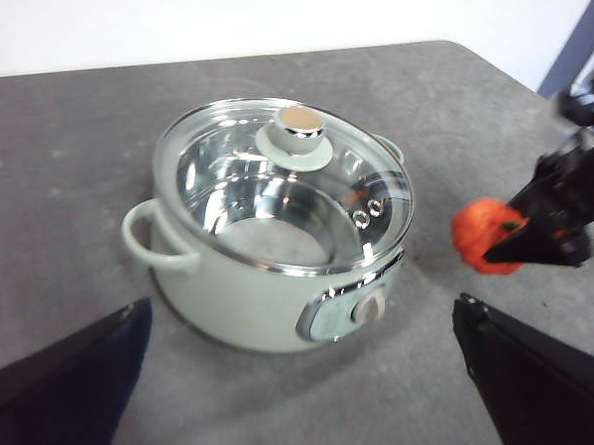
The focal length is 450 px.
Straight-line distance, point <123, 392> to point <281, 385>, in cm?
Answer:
Best guess: 32.2 cm.
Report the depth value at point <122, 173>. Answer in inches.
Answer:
That's 22.6 in.
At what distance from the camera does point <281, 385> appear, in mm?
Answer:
Somewhere near 416 mm.
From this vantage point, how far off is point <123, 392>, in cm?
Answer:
Roughly 11.4 cm from the viewpoint.
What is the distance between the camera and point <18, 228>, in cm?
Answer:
Depth: 48.6 cm.
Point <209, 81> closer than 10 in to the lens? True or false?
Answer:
false
